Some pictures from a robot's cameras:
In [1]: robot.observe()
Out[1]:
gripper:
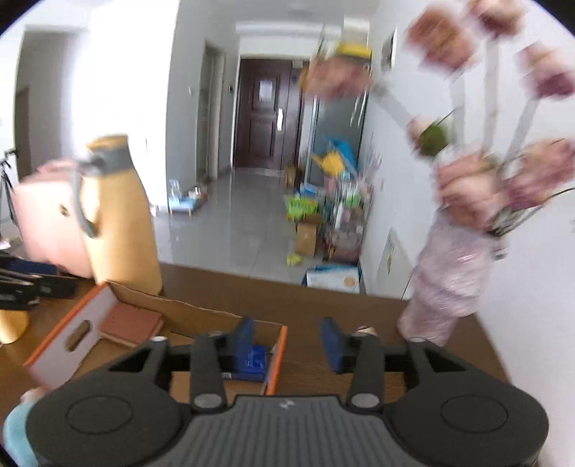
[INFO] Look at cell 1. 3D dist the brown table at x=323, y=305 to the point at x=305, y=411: 477 mm.
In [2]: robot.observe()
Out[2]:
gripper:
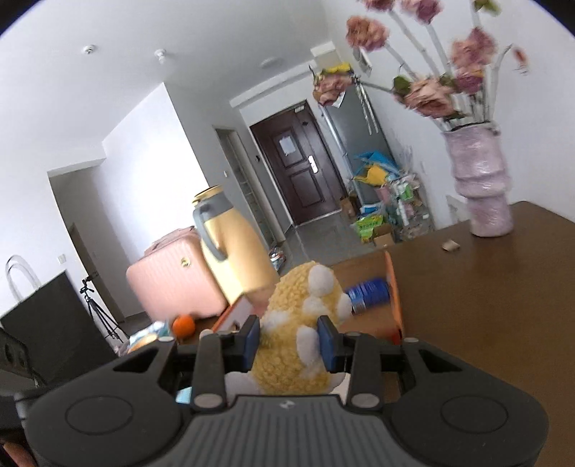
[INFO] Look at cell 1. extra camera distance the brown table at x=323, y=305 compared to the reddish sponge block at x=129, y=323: 149 mm.
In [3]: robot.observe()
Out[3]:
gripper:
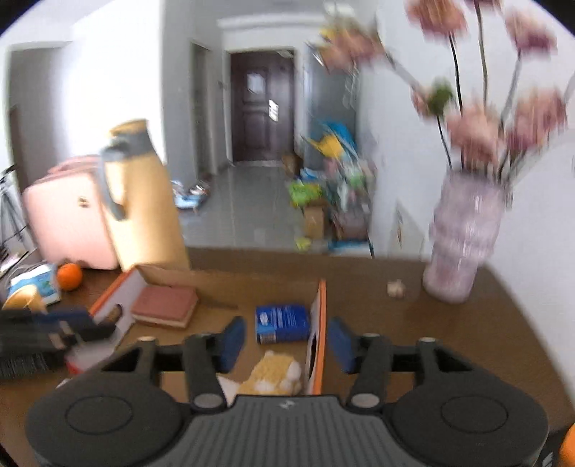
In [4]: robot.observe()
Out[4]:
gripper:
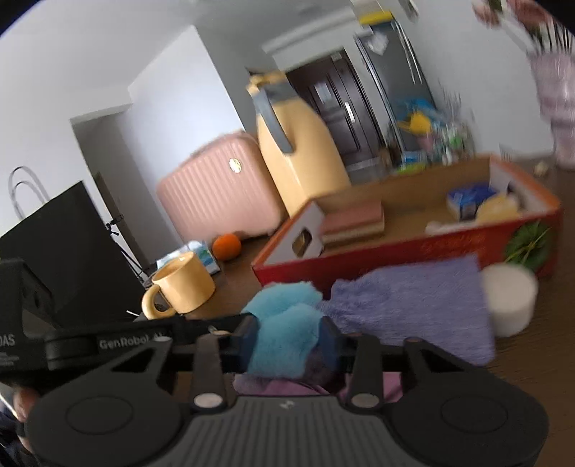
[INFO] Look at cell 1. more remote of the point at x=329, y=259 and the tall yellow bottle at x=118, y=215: The point at x=329, y=259.
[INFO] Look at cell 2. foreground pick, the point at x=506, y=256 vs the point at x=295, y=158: The point at x=506, y=256.
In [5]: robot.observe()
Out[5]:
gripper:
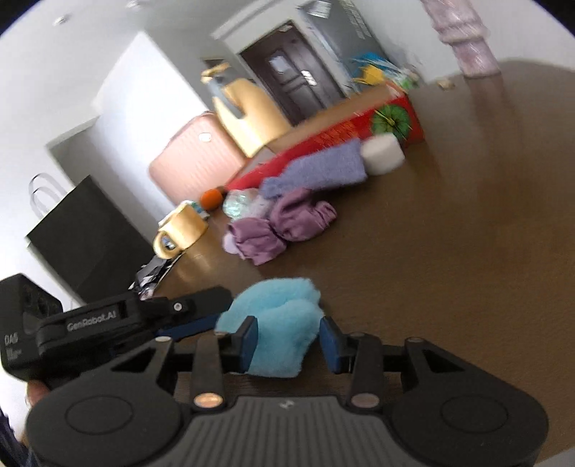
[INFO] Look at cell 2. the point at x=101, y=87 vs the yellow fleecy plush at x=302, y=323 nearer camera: The yellow fleecy plush at x=302, y=323.
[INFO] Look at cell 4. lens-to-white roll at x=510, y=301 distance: 146 mm.
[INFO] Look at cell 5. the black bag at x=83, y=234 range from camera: 523 mm.
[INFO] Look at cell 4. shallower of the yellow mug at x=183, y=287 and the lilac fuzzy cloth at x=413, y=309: The lilac fuzzy cloth.
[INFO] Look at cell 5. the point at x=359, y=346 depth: 92 mm.
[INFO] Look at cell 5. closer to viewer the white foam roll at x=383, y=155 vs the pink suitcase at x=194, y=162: The white foam roll.
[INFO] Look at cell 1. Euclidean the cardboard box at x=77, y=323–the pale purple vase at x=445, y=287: 582 mm.
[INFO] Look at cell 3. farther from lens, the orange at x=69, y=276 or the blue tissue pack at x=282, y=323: The orange.
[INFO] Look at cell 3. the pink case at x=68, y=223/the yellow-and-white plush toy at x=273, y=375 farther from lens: The pink case.
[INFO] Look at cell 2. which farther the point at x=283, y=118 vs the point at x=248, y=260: The point at x=283, y=118.
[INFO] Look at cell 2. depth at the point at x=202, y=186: 2824 mm.
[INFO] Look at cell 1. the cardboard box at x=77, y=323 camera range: 317 mm.
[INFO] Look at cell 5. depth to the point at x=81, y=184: 531 mm.
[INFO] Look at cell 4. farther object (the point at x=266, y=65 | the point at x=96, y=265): The point at x=266, y=65.
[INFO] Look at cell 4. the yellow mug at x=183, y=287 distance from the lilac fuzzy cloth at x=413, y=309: 364 mm.
